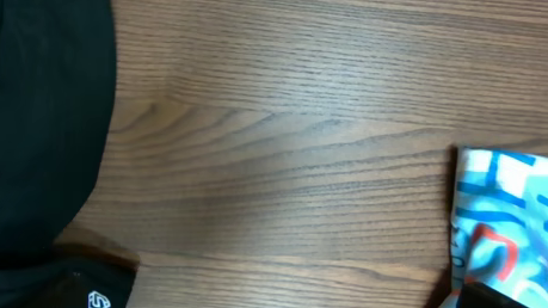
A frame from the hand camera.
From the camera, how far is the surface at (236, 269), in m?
0.326m
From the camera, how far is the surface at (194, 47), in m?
0.304m
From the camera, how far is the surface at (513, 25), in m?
0.318m
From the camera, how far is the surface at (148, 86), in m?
0.305m
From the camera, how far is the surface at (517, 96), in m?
0.324m
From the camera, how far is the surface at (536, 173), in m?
0.314m
